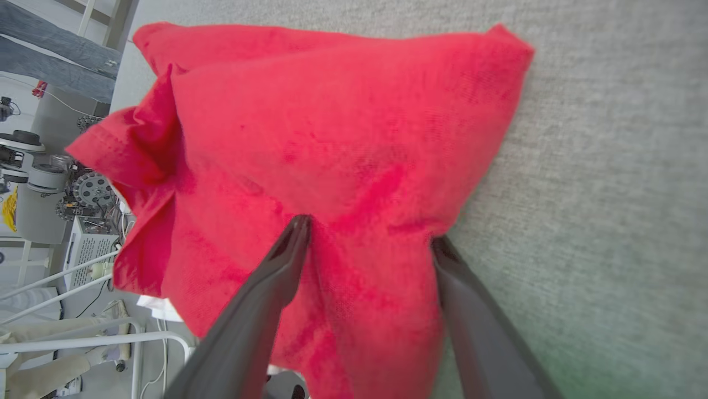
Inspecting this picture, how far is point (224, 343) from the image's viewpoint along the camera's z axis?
0.196ft

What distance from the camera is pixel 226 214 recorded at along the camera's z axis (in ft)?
0.459

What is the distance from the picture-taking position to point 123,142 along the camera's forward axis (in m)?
0.153

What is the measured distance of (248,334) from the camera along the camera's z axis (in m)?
0.063

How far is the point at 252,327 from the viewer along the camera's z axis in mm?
65

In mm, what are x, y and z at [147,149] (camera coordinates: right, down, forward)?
(-124, -29, 162)

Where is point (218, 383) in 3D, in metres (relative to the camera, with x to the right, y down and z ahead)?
(-0.027, 0.037, 0.054)

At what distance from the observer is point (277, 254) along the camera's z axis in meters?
0.088

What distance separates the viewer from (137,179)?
166 mm

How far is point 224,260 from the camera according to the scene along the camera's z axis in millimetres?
146

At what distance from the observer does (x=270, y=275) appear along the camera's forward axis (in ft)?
0.255

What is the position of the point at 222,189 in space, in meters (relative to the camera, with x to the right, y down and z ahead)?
(-0.069, -0.005, 0.143)
